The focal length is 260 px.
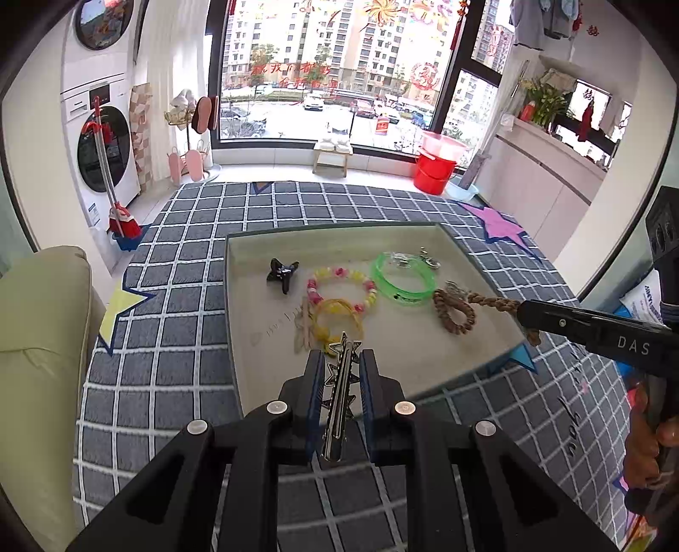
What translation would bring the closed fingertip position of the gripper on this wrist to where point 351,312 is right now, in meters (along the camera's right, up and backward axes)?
(0.009, 0.014, -0.118)

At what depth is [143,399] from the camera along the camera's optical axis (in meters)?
0.159

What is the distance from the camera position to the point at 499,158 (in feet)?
5.361

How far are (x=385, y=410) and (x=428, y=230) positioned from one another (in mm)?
323

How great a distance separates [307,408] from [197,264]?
26.0 centimetres

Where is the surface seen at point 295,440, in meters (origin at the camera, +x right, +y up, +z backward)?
(-0.013, -0.043, -0.066)

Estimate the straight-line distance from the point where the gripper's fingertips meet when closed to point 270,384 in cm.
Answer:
9.5

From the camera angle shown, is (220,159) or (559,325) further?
(220,159)

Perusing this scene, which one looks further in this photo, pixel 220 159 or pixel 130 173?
pixel 220 159

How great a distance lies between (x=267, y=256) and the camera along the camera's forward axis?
0.286 meters

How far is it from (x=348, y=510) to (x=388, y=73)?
7.244 feet

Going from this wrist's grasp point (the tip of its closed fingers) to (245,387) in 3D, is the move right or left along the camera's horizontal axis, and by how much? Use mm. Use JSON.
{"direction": "left", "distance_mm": 72}

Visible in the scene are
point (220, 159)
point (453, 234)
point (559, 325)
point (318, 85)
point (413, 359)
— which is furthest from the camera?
point (220, 159)

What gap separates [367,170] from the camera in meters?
1.953

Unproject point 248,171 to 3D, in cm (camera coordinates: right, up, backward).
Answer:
(-67.2, 85.7, -167.0)

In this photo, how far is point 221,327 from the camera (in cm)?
22.4

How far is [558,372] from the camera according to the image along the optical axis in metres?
0.245

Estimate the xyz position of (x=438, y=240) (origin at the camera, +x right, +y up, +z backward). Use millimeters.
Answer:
(140, 72, -358)

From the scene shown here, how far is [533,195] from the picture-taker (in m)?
1.369

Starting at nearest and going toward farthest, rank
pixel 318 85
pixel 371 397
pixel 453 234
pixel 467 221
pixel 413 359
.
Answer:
pixel 371 397
pixel 413 359
pixel 453 234
pixel 467 221
pixel 318 85

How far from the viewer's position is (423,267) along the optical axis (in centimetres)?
30.8

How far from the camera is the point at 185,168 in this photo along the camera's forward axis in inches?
55.02

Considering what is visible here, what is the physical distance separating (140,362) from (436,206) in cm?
52.4

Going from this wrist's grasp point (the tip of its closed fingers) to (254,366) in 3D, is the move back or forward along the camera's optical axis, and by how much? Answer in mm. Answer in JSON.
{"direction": "forward", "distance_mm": 72}

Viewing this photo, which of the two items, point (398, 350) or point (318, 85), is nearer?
point (398, 350)

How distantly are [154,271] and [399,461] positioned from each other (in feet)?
1.017

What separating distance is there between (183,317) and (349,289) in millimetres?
174
